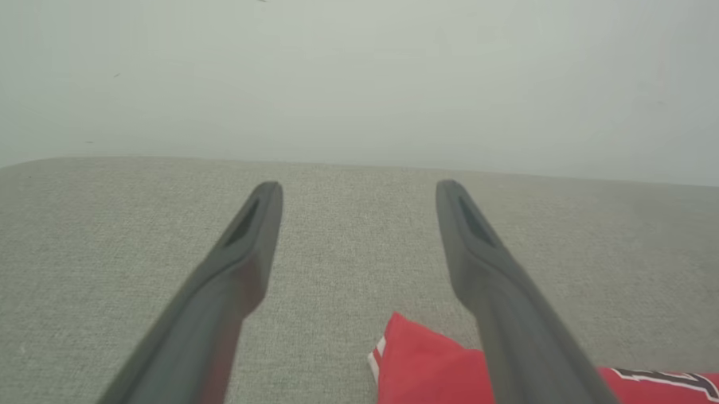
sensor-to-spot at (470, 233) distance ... 9 cm
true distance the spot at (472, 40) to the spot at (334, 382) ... 50 cm
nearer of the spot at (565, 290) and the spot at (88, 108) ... the spot at (565, 290)
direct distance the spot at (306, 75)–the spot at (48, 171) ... 34 cm
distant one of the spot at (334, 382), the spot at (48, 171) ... the spot at (48, 171)
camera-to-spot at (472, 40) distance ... 55 cm
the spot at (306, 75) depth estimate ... 57 cm
